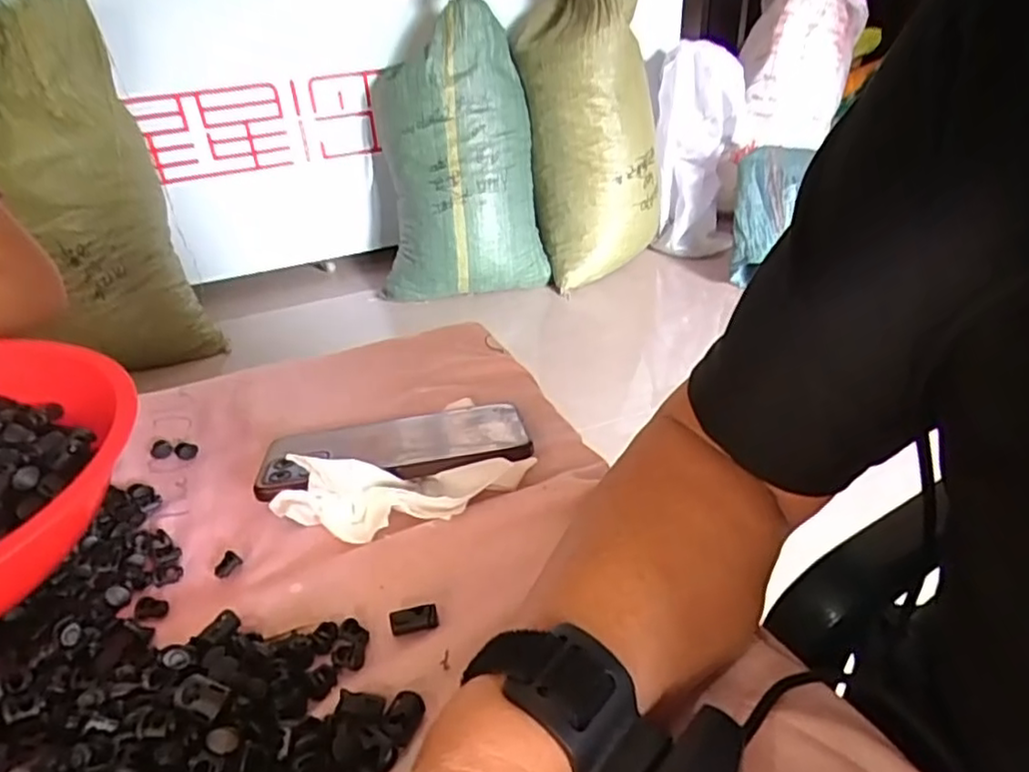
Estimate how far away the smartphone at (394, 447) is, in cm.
41.2
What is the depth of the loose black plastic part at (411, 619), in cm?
31.7
